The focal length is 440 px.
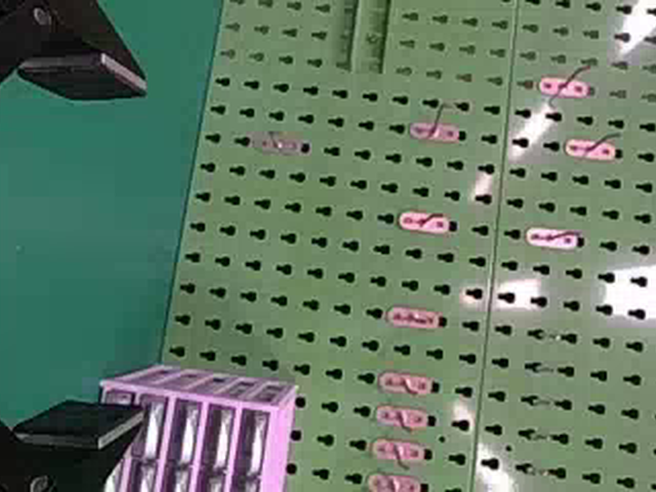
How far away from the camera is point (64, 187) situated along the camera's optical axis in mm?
453

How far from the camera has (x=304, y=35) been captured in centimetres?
75.2

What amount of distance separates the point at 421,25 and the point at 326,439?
2.272ft

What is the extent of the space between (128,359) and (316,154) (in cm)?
41.1

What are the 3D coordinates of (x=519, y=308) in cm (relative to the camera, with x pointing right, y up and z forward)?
(29.7, -9.7, 66.7)

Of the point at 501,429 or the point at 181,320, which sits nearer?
the point at 501,429

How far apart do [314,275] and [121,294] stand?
283 mm

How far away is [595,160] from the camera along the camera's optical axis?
0.681 meters

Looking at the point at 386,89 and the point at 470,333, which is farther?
the point at 386,89

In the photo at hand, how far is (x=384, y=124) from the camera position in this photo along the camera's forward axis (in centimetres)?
72.1

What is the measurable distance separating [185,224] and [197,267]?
7.4 cm

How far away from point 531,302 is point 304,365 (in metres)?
0.372

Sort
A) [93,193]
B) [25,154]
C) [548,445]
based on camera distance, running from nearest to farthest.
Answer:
[25,154], [93,193], [548,445]

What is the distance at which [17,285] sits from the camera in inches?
16.11

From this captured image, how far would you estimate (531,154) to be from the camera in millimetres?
692

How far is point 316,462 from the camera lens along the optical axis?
0.668m

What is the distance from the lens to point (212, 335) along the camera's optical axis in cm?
70.5

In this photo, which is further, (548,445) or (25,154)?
(548,445)

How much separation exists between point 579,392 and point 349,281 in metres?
0.388

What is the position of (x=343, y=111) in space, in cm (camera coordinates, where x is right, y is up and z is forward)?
(2.6, 22.1, 73.0)

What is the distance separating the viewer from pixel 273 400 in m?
0.561

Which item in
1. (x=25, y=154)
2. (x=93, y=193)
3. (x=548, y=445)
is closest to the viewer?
(x=25, y=154)

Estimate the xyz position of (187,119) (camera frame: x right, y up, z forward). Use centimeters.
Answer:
(-21.5, 19.4, 69.4)
